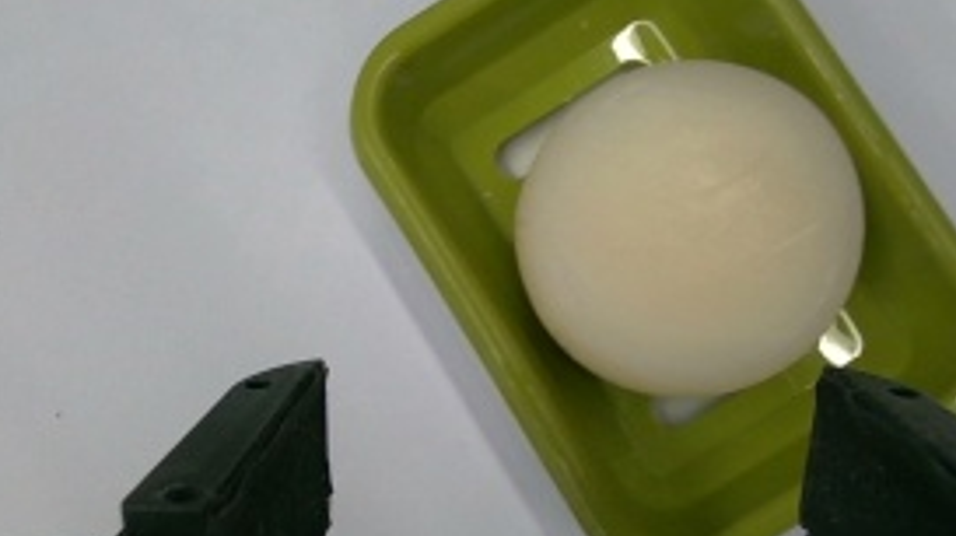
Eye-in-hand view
If this photo were cut into a left photo and a right photo, which one, right or left, would the cream round soap mostly be missing from? Format: JSON
Answer:
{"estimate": "left"}
Rotate the picture 90 degrees anticlockwise: which edge, top or bottom, is the cream round soap now closer to? Format: JSON
Answer:
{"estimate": "top"}
